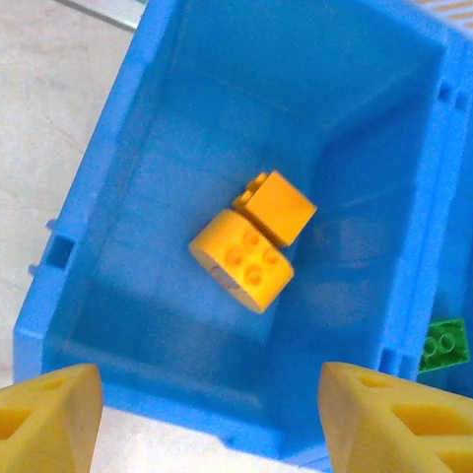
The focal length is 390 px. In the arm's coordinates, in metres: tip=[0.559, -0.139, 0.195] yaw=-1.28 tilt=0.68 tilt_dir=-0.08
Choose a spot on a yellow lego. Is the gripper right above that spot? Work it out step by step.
Yellow lego: pixel (230, 248)
Where the gripper would land: (135, 335)
Offset right in the picture ≈ 0.050 m
Offset up in the picture ≈ 0.052 m
Picture right, in the arm's axes = (cos(yaw), sin(yaw)) = (cos(-1.28), sin(-1.28)) = (0.287, -0.958)
Picture up, in the arm's axes = (-sin(yaw), cos(yaw)) = (0.958, 0.287)
Move = offset right * picture right + offset up * picture up = 0.050 * (0.287, -0.958) + 0.052 * (0.958, 0.287) = (0.064, -0.033) m
Goal = tip + move = (0.559, -0.139) + (0.064, -0.033) = (0.623, -0.172) m
Length of the move = sqrt(0.064^2 + (-0.033)^2) = 0.072 m
Lined up (within 0.02 m)? 0.072 >= 0.02, so no
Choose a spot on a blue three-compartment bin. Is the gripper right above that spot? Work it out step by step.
Blue three-compartment bin: pixel (390, 117)
Where the gripper would land: (135, 335)
Offset right in the picture ≈ 0.132 m
Offset up in the picture ≈ 0.123 m
Picture right, in the arm's axes = (cos(yaw), sin(yaw)) = (cos(-1.28), sin(-1.28)) = (0.287, -0.958)
Picture up, in the arm's axes = (-sin(yaw), cos(yaw)) = (0.958, 0.287)
Move = offset right * picture right + offset up * picture up = 0.132 * (0.287, -0.958) + 0.123 * (0.958, 0.287) = (0.156, -0.091) m
Goal = tip + move = (0.559, -0.139) + (0.156, -0.091) = (0.715, -0.230) m
Length of the move = sqrt(0.156^2 + (-0.091)^2) = 0.181 m
Lined up (within 0.02 m)? 0.181 >= 0.02, so no
